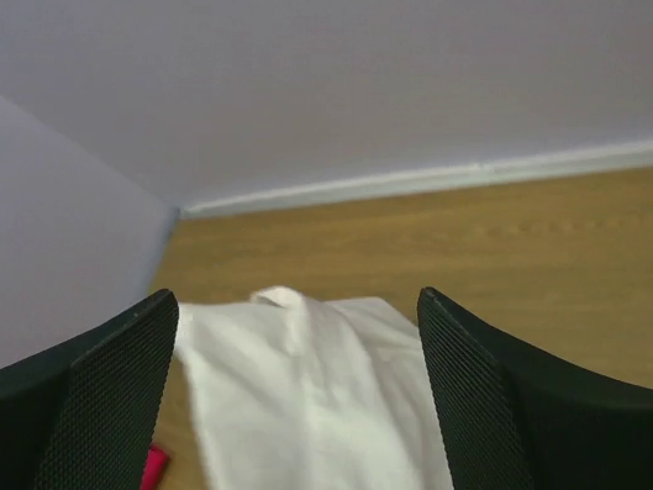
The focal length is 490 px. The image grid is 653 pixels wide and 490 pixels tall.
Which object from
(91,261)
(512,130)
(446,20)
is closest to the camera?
(446,20)

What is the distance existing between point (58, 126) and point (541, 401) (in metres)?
0.903

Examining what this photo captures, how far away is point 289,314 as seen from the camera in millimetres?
415

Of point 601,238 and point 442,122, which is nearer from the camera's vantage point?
point 601,238

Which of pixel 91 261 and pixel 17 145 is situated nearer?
pixel 17 145

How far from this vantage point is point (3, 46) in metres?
0.631

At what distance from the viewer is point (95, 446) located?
0.093 metres

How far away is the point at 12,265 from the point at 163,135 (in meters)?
0.316

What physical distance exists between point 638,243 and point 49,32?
691 millimetres

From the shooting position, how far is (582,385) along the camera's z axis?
0.075 metres

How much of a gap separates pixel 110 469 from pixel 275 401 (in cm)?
28.6

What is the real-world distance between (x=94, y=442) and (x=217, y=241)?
2.423 ft

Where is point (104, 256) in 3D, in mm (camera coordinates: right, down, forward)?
(-401, 20, 862)

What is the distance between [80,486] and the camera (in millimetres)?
87

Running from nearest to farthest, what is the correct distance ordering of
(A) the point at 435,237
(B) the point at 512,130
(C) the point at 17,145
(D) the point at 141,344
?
(D) the point at 141,344
(B) the point at 512,130
(A) the point at 435,237
(C) the point at 17,145

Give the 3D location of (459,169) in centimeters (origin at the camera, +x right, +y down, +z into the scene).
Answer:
(16.2, -9.2, 59.2)

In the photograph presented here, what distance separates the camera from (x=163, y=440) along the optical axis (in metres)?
0.661

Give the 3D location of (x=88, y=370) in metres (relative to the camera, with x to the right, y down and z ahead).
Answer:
(-0.045, 0.024, 0.090)

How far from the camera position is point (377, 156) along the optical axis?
627 mm

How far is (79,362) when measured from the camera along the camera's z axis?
8.8cm

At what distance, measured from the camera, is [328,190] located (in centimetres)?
71.1

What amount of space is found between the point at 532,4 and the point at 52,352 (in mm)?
421

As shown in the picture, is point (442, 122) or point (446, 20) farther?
point (442, 122)
